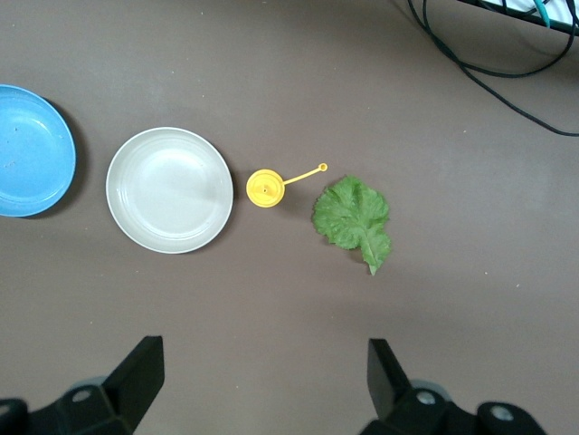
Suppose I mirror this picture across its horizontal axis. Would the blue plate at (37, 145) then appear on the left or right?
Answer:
left
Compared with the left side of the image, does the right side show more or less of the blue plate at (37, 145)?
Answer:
less
